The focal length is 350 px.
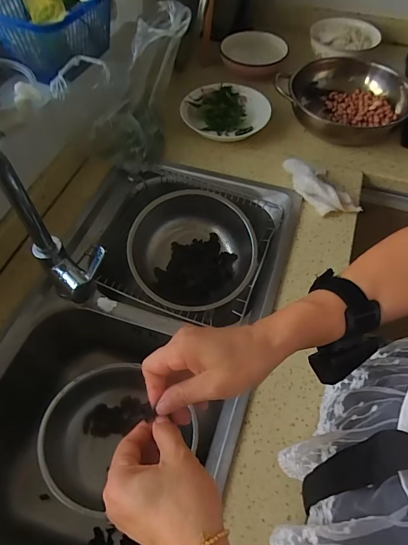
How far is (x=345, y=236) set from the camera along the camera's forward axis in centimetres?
65.6

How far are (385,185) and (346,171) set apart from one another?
3.66 inches

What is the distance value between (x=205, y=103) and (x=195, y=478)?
0.81 meters

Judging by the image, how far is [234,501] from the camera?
41.4 cm

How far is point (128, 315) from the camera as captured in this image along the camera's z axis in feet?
1.92

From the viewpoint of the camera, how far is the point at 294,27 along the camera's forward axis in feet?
4.00

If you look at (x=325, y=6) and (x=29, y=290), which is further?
(x=325, y=6)

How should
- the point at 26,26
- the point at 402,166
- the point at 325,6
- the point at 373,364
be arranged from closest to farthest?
the point at 373,364
the point at 26,26
the point at 402,166
the point at 325,6

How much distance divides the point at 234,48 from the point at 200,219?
0.59m

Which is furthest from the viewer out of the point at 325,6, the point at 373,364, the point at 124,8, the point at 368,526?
the point at 325,6

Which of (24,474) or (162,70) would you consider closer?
(24,474)

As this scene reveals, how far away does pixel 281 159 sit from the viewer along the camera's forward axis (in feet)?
2.56

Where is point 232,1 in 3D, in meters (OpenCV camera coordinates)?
(0.080, -0.774, 1.093)

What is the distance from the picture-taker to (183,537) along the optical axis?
19.7 cm

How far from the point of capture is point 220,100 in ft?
2.78

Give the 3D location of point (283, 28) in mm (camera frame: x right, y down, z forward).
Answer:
(257, -783, 1220)

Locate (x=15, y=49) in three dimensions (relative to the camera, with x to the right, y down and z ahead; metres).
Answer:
(-0.322, -0.376, 0.635)

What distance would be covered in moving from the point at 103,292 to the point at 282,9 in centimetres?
110.1

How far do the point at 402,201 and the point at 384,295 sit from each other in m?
0.57

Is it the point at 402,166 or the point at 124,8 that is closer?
the point at 124,8

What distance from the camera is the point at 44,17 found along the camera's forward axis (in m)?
0.57

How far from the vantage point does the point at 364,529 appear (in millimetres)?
258

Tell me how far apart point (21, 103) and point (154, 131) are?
300 mm
